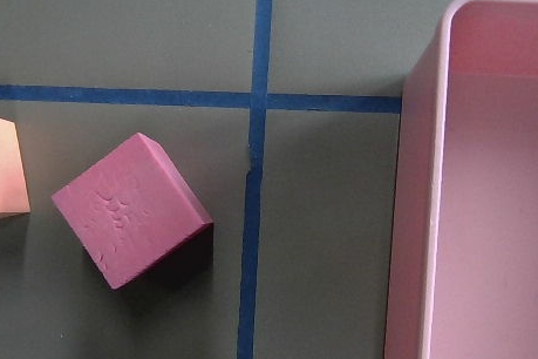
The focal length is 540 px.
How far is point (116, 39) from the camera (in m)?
0.352
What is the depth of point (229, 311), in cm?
34.2
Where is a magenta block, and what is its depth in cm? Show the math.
Position in the image: (131, 209)
Edges: (97, 161), (163, 256)
Apparent size = sqrt((163 - 97)**2 + (256 - 161)**2) = 116 px
Actual size ~ 6.2 cm
Depth = focal length * actual size / apparent size = 540 * 6.2 / 116 = 28.9 cm
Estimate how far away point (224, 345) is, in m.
0.342
